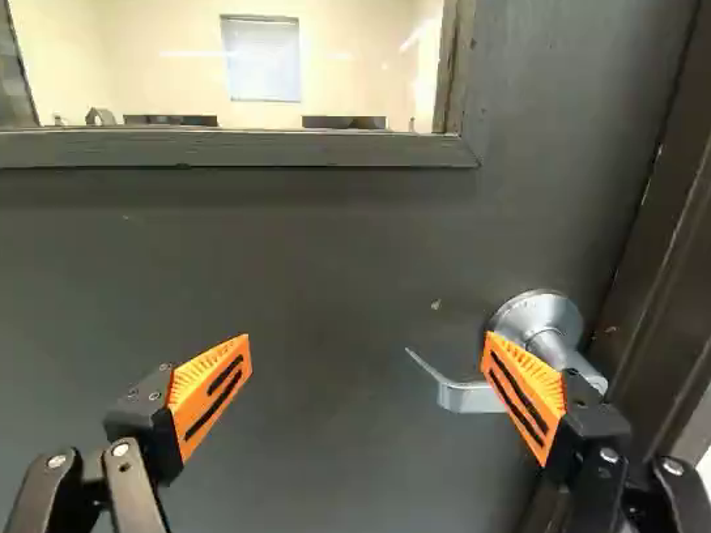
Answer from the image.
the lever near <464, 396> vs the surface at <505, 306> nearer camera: The lever near <464, 396>.
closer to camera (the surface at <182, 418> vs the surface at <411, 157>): The surface at <182, 418>.
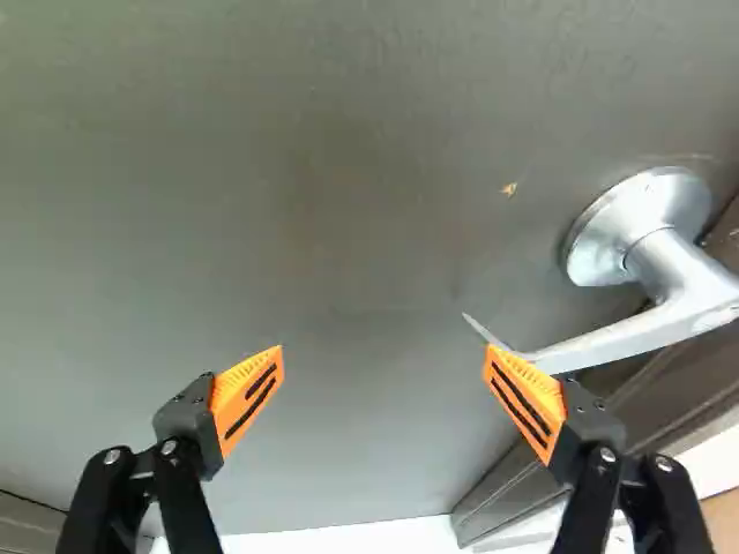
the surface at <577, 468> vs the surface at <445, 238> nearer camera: The surface at <577, 468>.
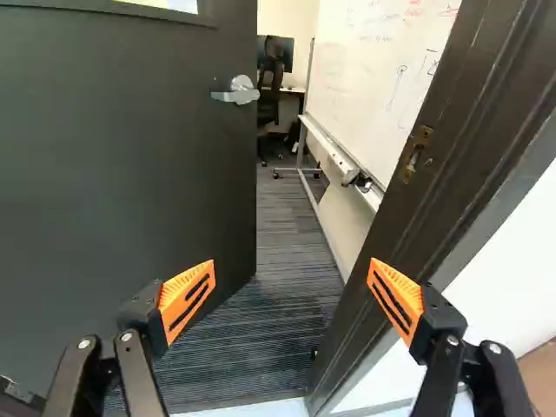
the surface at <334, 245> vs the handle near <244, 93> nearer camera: The handle near <244, 93>.
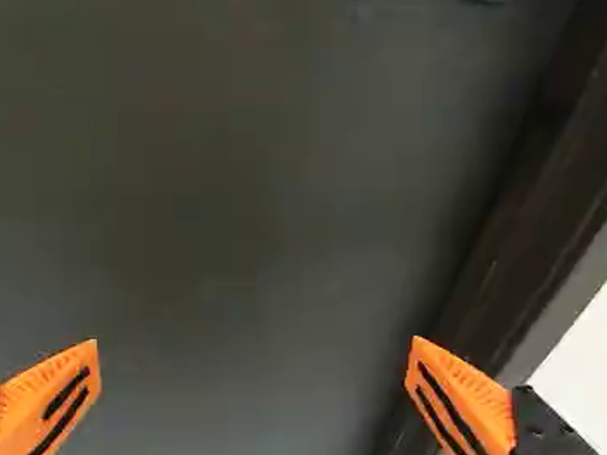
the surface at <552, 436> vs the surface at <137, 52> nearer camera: The surface at <552, 436>.
